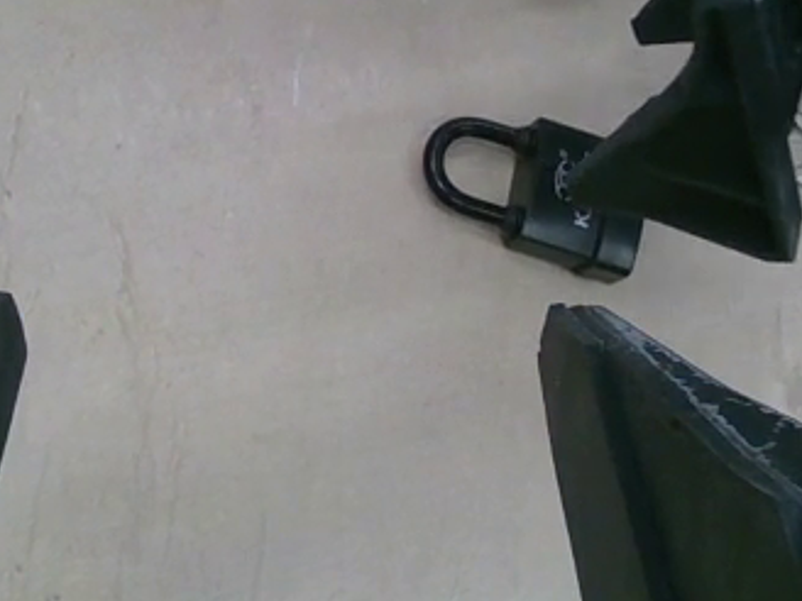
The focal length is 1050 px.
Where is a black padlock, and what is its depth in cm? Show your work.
Location: (580, 238)
Opposite edges: (515, 250), (557, 122)
Apparent size = √((557 - 515)² + (250 - 122)²) = 135 px
Real size ≈ 5.4 cm
Depth = focal length × real size / apparent size = 1050 × 5.4 / 135 = 42.0 cm
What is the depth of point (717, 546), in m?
0.085
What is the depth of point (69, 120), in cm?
38.2
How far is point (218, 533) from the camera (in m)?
0.354
